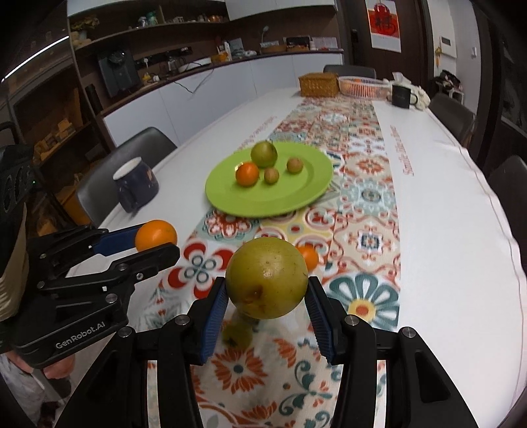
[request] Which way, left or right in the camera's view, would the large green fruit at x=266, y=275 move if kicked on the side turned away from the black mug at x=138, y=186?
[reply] left
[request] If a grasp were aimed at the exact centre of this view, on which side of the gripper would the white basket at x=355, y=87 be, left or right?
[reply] right
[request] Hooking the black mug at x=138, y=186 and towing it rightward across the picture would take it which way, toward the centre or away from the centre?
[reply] toward the centre
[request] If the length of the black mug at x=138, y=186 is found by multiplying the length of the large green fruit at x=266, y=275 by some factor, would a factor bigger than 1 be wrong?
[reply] no
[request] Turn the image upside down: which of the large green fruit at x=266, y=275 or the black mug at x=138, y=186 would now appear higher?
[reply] the large green fruit
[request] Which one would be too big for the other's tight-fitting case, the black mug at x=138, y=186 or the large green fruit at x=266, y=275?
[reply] the black mug
